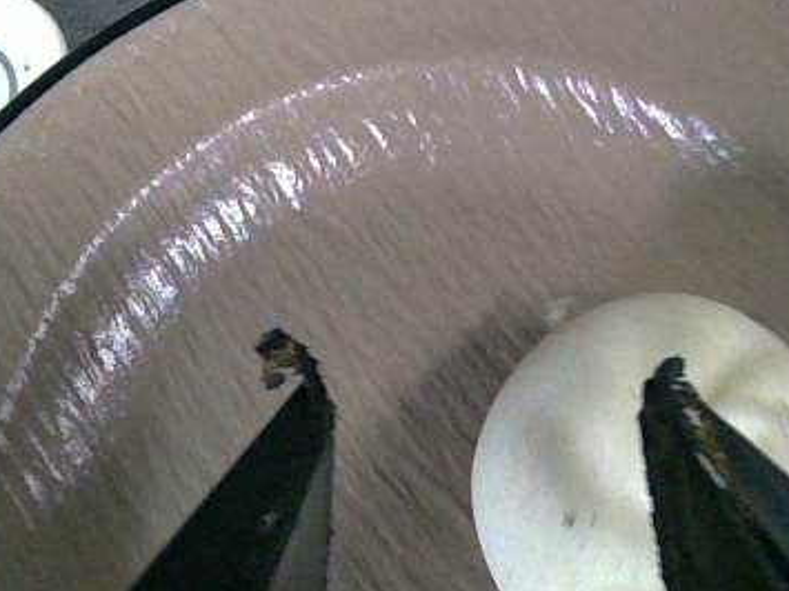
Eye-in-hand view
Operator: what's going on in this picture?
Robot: two dark, worn gripper fingers are reaching over a shiny brownish round surface with a smooth, cream-white rounded item on it.
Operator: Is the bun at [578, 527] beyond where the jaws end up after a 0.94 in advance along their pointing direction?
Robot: no
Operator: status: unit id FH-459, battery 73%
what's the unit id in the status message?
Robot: the unit id is FH-459.
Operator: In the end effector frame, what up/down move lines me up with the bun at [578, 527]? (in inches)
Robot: 1.3 down
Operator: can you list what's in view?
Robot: gripper fingers, cream-white rounded item, shiny brownish surface
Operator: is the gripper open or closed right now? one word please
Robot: open
